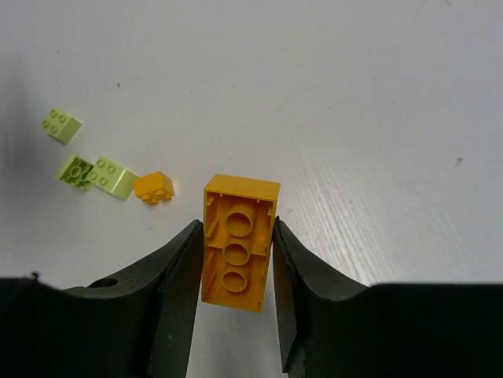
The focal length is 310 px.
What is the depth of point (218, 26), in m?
0.401
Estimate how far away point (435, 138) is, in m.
0.317
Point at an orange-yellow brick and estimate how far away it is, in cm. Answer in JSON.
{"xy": [240, 204], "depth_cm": 13.7}
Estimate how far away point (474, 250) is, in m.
0.283
